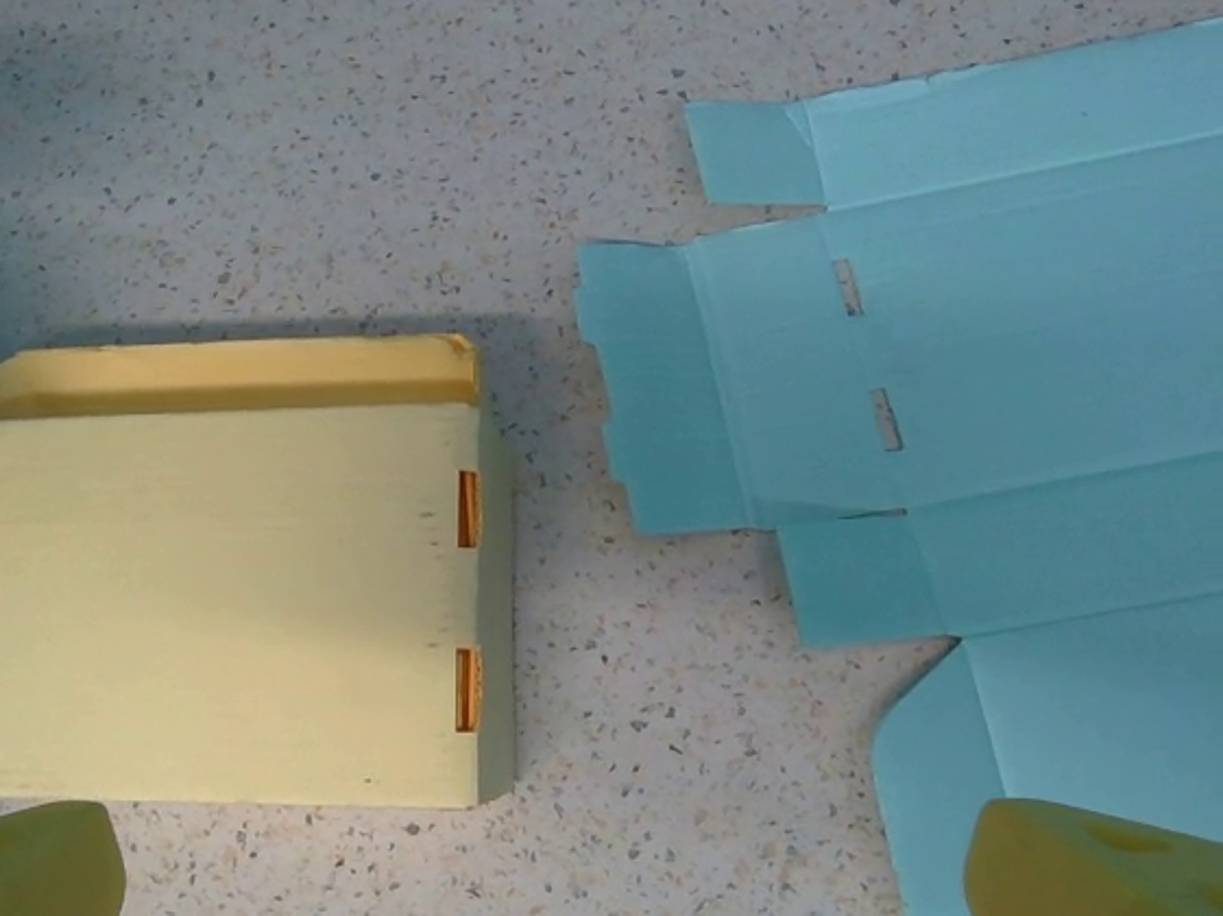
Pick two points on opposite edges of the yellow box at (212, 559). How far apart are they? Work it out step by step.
Actual span ≈ 13.0 cm
Edge pixels: (212, 345), (212, 799)
Apparent span = 799 − 345 = 454 px
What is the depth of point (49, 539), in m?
0.23
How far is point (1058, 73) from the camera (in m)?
0.28
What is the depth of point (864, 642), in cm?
23.0
